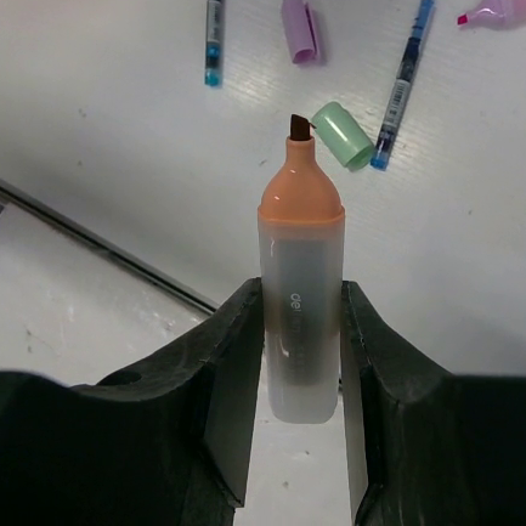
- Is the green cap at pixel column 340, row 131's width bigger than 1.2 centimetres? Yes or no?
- Yes.
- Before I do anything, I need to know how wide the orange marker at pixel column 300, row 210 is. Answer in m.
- 0.023 metres.
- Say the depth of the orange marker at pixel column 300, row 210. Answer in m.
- 0.123 metres.
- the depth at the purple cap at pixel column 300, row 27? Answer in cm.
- 31.2 centimetres.
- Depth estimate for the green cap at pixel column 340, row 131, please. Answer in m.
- 0.307 metres.
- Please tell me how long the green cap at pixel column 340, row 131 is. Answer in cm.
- 4.7 centimetres.
